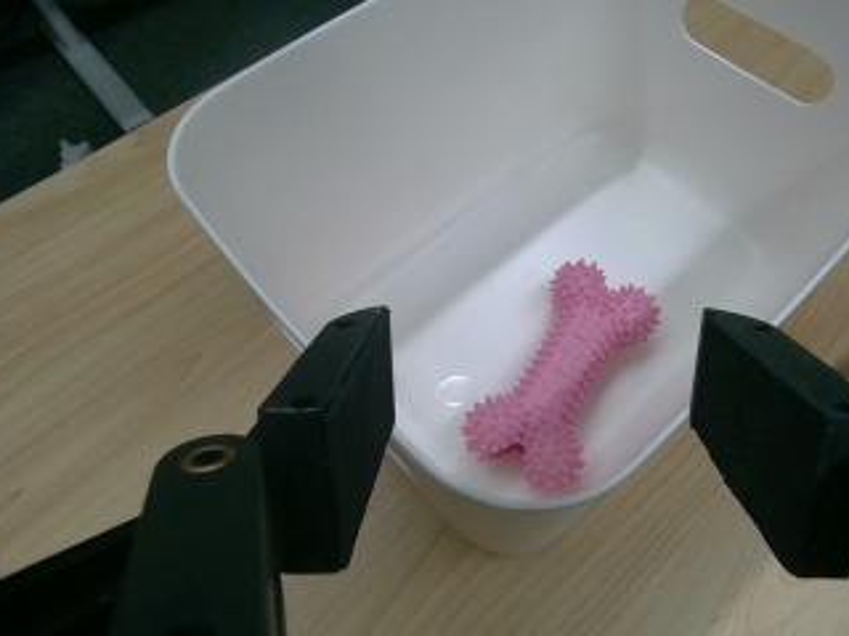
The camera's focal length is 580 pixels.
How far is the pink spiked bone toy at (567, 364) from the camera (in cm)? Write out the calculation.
Physical span ≈ 9.7 cm
Edges: (518, 458), (610, 285)
Span in pixels = √((610 − 518)² + (458 − 285)²) = 196 px
Depth = focal length × physical span ÷ span in pixels = 580 × 9.7 ÷ 196 = 28.7 cm
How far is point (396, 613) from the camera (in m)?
0.250
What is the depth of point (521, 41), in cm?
29.1
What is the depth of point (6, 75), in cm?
135.2
